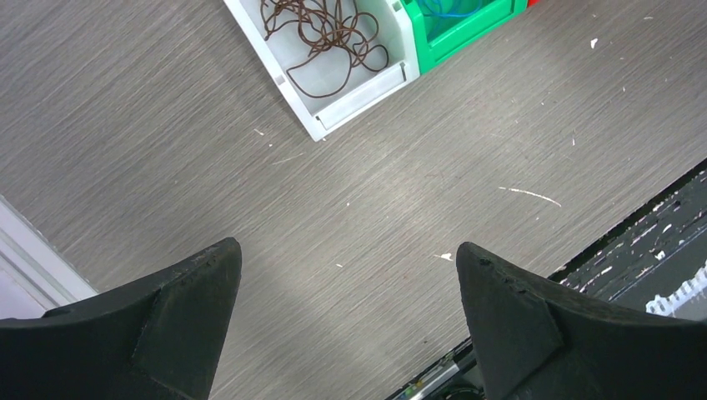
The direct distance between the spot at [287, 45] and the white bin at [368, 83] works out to 9.1 centimetres.
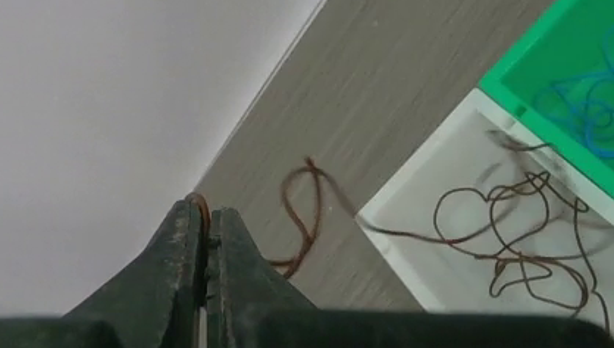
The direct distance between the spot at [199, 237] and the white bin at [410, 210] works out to 35.3 centimetres.
